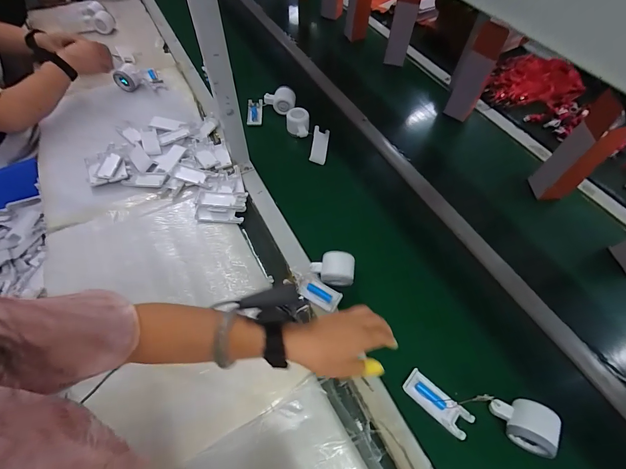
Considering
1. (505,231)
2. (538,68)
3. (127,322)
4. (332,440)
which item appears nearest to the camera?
(127,322)

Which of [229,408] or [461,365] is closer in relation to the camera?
[229,408]

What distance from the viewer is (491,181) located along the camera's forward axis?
84.4 centimetres

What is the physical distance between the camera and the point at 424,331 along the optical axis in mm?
801

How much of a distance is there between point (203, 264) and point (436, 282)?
572 millimetres

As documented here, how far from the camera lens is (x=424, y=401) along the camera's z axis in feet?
1.611

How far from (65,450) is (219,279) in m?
0.368

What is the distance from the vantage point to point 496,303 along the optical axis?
759 millimetres

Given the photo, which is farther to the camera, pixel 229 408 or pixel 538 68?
pixel 538 68

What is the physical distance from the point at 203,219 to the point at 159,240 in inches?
3.93

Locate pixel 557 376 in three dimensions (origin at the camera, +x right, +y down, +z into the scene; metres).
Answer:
(0.517, 0.300, 0.670)

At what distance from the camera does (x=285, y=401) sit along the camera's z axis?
1.581 feet

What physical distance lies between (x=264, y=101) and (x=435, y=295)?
0.689 m

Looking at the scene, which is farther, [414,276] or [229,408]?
[414,276]

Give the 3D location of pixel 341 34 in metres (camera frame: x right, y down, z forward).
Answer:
(0.097, -0.693, 1.077)

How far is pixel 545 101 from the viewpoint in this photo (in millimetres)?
882

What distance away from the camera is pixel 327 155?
2.522 ft

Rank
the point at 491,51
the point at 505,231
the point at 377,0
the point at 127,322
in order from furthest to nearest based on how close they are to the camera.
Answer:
the point at 377,0 > the point at 505,231 > the point at 491,51 > the point at 127,322

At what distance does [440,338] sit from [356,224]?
13.97 inches

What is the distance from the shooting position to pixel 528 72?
92.3cm

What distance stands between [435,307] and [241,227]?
53.0 cm

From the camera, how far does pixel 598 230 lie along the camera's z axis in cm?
69.0

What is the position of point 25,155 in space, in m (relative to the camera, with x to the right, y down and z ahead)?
(-0.804, -0.220, 0.848)
